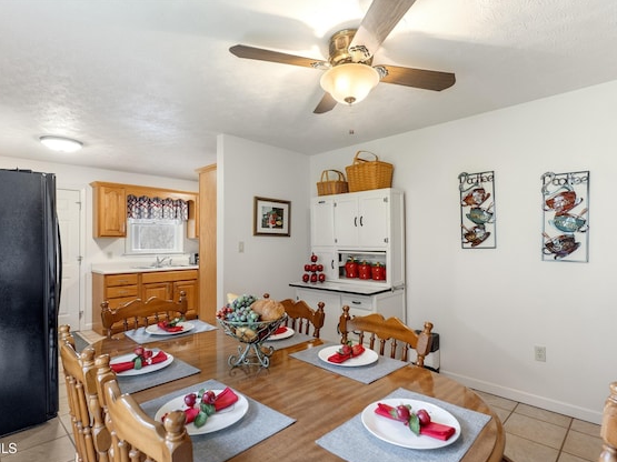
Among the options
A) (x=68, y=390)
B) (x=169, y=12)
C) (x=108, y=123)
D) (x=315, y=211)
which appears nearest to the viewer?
(x=68, y=390)

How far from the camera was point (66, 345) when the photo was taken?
1191 millimetres

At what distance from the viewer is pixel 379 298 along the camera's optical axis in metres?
3.03

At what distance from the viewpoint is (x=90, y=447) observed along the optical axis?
104 centimetres

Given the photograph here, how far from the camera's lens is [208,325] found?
2.13 meters

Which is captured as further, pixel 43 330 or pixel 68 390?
pixel 43 330

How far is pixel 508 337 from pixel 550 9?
89.1 inches

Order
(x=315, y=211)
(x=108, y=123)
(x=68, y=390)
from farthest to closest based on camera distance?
(x=315, y=211)
(x=108, y=123)
(x=68, y=390)

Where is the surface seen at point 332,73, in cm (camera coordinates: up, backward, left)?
(77, -166, -12)

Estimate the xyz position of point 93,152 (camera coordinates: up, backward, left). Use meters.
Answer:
(0.93, -4.12, 2.55)

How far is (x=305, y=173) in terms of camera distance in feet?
13.8

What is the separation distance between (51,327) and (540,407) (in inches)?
144

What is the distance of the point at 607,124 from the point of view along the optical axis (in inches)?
91.6

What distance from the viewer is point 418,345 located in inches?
57.9

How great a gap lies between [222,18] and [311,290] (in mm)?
2520

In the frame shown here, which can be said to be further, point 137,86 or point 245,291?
point 245,291

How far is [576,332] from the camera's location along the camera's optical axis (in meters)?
2.43

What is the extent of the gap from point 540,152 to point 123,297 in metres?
4.93

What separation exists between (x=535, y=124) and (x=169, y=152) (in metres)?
3.73

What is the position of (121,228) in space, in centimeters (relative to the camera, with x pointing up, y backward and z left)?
(4, -498, 269)

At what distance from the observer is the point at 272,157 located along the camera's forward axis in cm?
383

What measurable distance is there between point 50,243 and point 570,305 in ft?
12.4

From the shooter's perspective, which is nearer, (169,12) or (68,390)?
(68,390)
